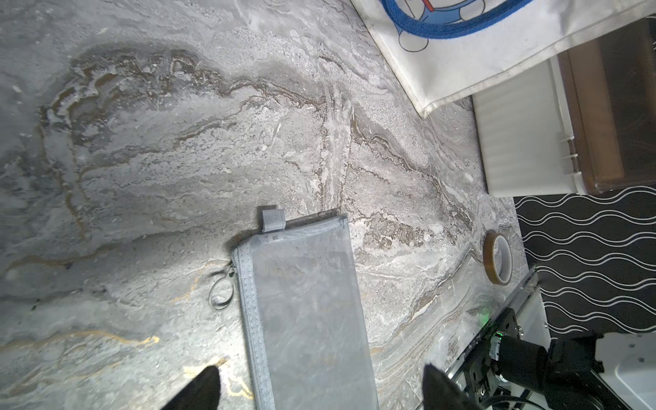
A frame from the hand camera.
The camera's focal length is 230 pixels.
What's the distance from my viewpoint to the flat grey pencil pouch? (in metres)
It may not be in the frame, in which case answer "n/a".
roughly 0.218 m
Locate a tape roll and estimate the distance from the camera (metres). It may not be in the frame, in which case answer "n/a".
(498, 257), 0.467 m
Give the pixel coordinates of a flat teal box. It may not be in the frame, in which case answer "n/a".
n/a
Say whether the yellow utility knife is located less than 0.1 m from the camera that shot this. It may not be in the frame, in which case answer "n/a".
n/a
